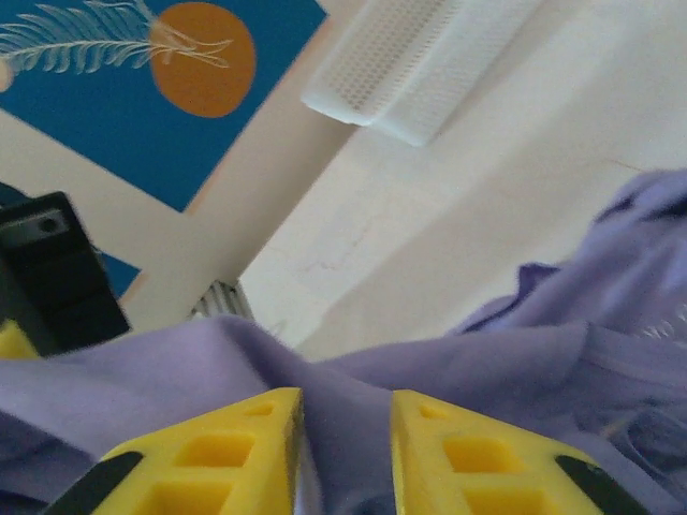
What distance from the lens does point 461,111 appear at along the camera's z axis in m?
0.54

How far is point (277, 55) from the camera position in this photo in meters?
0.68

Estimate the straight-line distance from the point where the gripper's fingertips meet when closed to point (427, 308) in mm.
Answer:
351

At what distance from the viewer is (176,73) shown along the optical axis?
24.65 inches

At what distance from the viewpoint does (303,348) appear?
0.54 metres

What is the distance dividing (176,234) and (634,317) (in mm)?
669

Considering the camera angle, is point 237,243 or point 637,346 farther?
point 237,243

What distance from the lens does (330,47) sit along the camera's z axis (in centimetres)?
70.6

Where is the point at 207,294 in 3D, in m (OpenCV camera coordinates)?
(-0.254, 0.070, 0.800)

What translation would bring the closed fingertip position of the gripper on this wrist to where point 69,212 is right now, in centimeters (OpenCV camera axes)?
(-11.4, -5.2, 8.0)

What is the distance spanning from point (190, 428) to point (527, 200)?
409mm

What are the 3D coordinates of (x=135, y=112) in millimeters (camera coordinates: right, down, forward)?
(-307, -217, 625)

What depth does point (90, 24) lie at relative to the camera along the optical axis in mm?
561

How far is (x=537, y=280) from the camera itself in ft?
1.14

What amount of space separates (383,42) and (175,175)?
1.310ft

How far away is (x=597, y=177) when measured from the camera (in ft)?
1.22

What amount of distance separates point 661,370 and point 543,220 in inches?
7.35

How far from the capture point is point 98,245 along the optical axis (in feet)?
2.24

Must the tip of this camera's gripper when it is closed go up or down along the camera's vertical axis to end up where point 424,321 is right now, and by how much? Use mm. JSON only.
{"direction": "down", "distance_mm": 31}

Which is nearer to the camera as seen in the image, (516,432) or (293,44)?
(516,432)

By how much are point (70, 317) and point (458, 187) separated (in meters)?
0.41

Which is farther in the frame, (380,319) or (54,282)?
(380,319)

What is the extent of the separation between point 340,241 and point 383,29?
0.35m

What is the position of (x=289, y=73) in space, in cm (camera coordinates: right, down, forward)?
(-8.6, -30.4, 69.5)

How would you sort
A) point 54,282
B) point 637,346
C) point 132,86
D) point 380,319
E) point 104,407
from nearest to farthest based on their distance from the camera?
1. point 104,407
2. point 54,282
3. point 637,346
4. point 380,319
5. point 132,86

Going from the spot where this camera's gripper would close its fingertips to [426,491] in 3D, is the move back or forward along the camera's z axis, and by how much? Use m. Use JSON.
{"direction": "back", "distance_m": 0.034}

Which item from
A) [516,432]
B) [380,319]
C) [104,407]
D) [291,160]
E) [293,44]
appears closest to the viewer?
[516,432]
